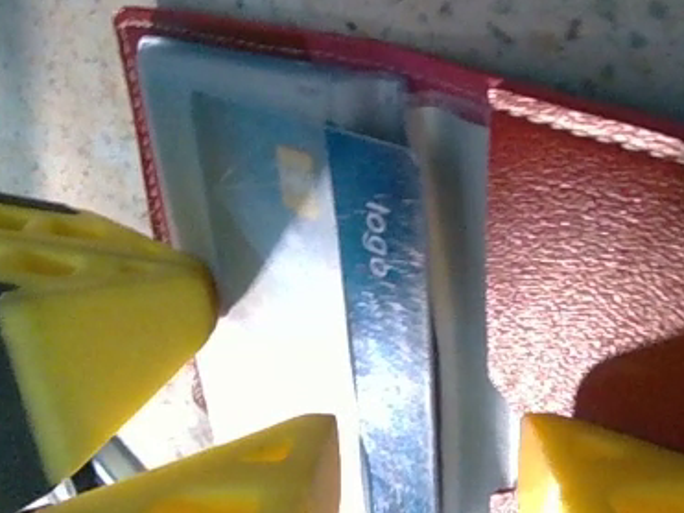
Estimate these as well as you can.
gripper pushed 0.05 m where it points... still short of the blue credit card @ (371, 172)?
No.
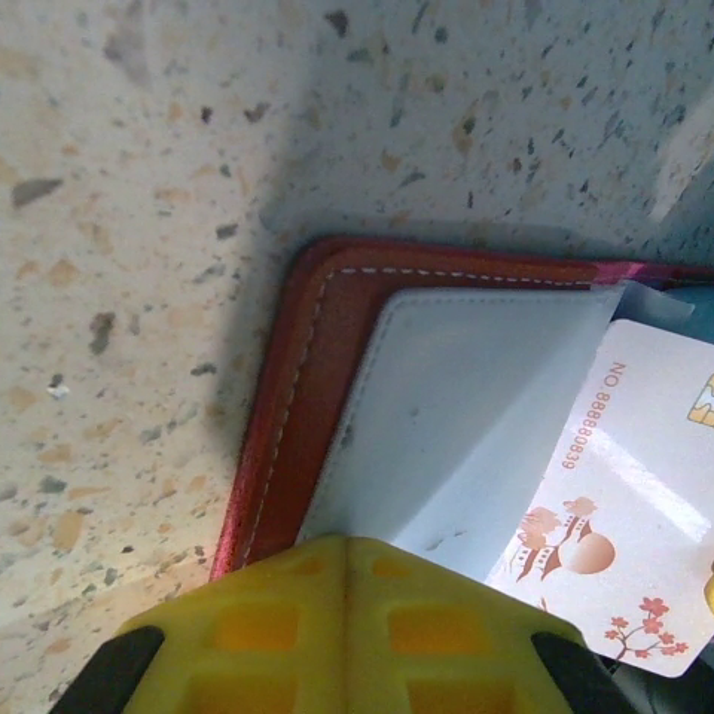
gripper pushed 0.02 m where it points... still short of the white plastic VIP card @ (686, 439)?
Yes.
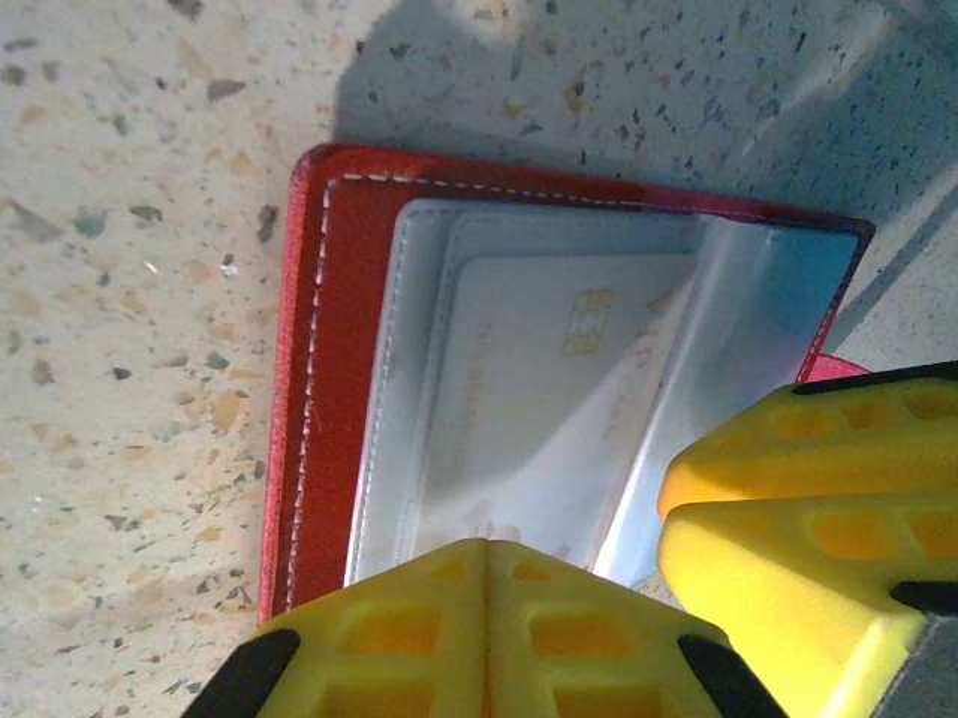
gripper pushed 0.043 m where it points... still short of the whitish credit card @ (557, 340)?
No.
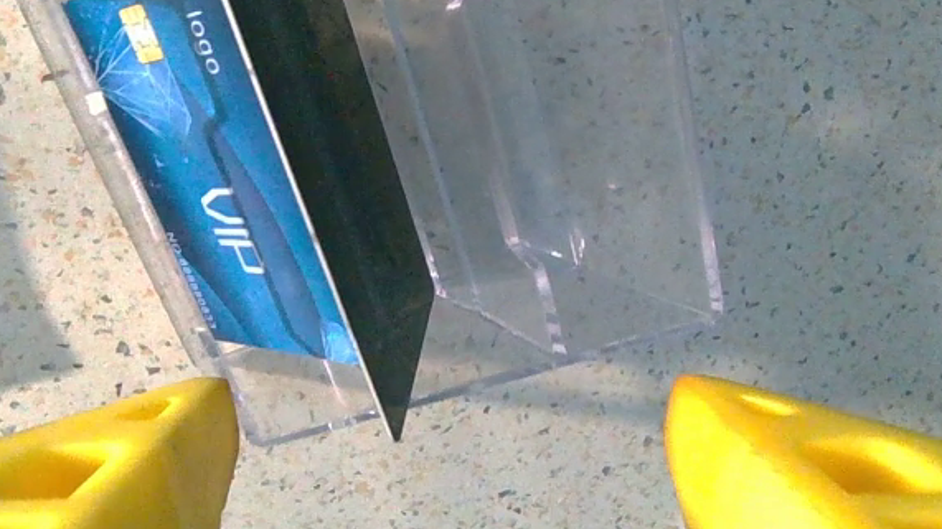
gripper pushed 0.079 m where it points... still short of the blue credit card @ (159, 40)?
No.
